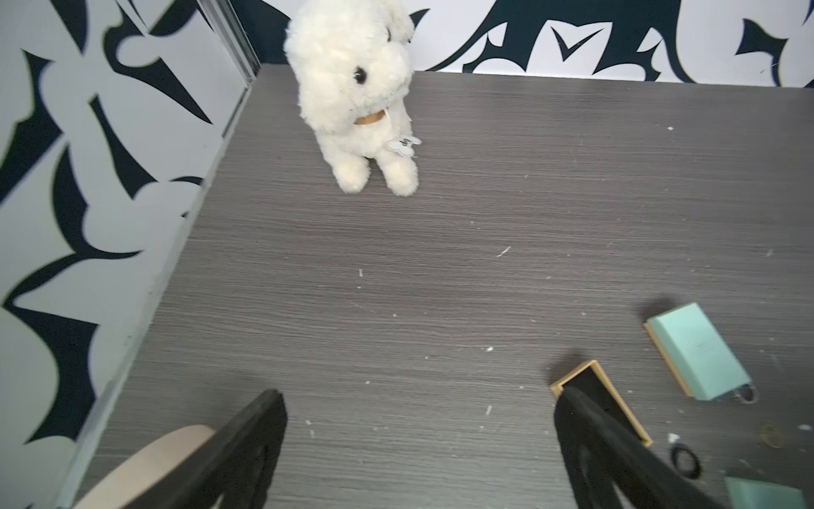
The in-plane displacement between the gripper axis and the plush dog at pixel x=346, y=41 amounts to 2.3 inches to the left and 4.9 inches up.
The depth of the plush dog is 9.5 inches.
